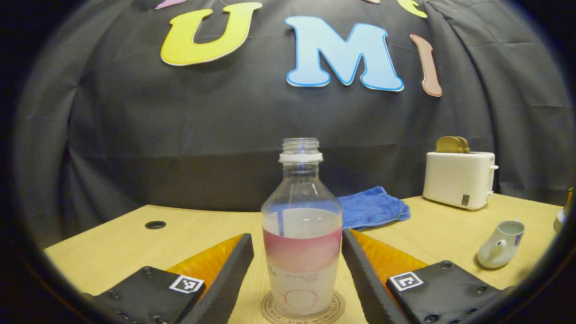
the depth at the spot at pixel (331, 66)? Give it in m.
I'd say 0.453 m.
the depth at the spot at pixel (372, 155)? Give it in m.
I'd say 0.489 m.
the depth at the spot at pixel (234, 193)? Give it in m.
I'd say 0.495 m.
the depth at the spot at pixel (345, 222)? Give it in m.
I'd say 0.384 m.
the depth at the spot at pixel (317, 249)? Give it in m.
I'd say 0.112 m.
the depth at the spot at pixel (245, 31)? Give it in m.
I'd say 0.436 m.
